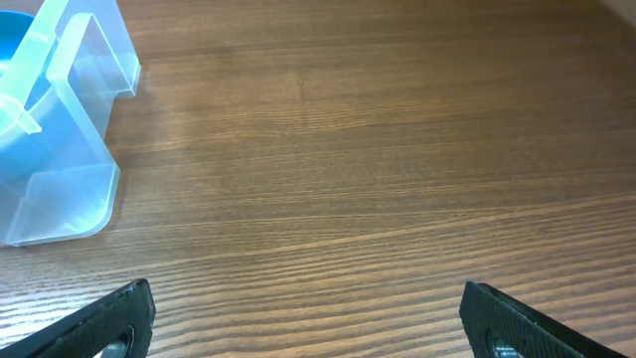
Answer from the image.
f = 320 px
**Question:** Estimate the sideways and vertical offset of the container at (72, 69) from the gripper's line of sight.
**Answer:** 18.5 cm to the left and 4.6 cm up, then it's aligned.

**Question:** How far does the arm still need to advance before the fingertips are even with the container?
**Answer:** 18.0 cm along the approach axis.

